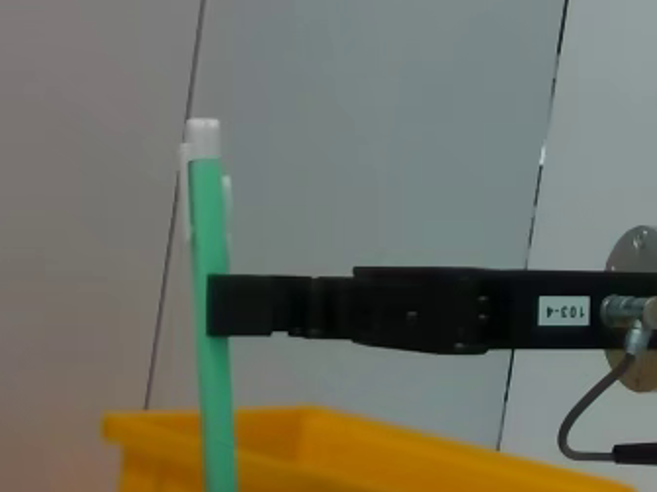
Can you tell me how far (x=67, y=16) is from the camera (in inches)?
21.73

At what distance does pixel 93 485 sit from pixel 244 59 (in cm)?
23.4

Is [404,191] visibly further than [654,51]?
No

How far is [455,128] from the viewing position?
82.6cm

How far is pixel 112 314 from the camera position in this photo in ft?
1.940

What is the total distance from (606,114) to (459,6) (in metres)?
0.171

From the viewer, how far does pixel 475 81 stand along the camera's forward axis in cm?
84.1

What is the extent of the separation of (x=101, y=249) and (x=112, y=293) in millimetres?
23

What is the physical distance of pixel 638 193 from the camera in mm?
895

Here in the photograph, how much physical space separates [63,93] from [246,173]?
12.9cm

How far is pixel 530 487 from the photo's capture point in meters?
0.525

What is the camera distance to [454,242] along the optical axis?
33.19 inches

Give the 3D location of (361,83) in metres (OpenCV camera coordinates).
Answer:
(0.020, -0.099, 0.730)

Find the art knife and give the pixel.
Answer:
(210, 377)

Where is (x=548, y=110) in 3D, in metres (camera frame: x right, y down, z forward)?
(0.173, -0.107, 0.935)

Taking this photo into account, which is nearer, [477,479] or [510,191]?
[477,479]

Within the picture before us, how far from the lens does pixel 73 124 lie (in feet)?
1.843

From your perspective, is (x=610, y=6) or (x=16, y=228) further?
(x=610, y=6)
